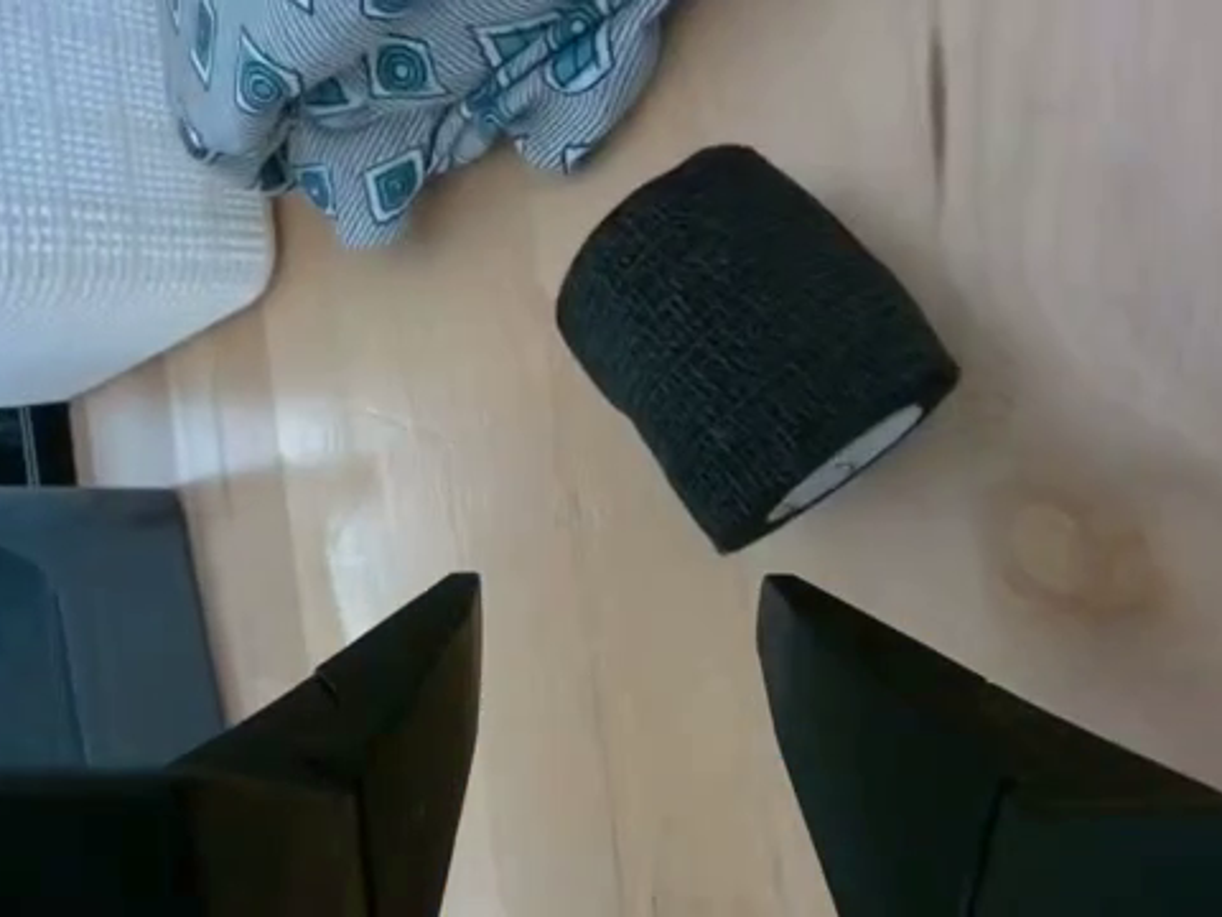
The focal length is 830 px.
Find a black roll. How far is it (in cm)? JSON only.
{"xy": [759, 345], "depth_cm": 12.7}
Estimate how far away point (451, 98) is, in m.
0.190
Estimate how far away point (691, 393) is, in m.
0.133
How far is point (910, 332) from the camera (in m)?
0.122
